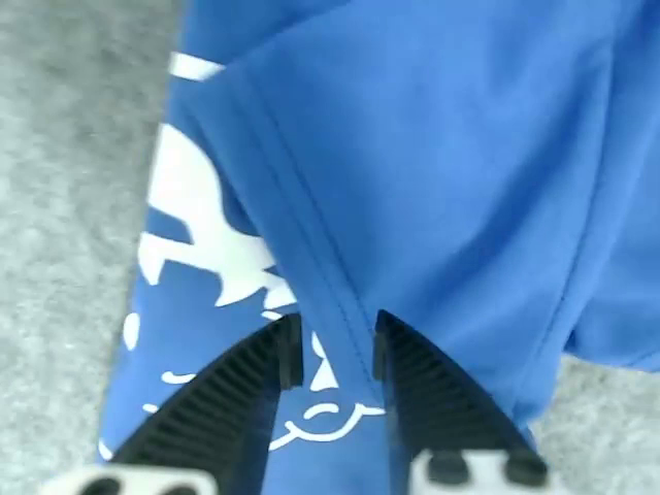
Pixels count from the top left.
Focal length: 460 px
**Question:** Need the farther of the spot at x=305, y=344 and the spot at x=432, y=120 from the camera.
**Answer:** the spot at x=305, y=344

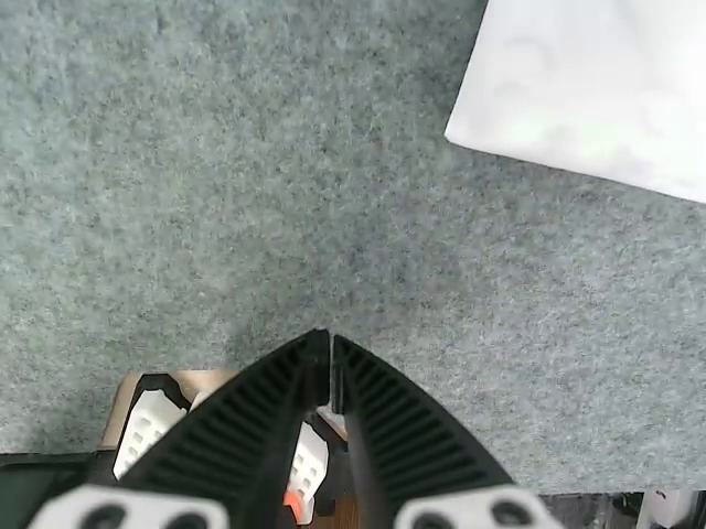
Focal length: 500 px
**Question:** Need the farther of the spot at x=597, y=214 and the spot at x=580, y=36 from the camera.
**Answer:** the spot at x=597, y=214

